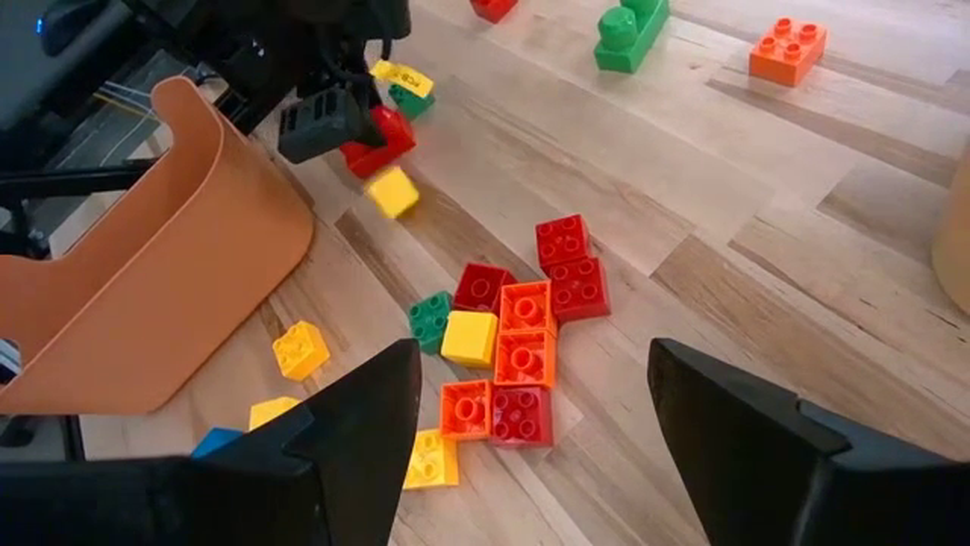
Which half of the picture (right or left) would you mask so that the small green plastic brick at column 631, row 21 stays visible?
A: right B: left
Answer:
B
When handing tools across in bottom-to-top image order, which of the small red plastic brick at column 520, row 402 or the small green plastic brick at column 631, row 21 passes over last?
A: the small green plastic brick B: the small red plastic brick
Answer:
A
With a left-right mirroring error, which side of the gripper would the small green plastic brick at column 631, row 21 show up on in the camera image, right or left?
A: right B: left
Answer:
B
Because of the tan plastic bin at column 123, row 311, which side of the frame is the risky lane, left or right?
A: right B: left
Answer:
B
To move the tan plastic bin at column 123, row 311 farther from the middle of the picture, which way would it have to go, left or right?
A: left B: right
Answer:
A
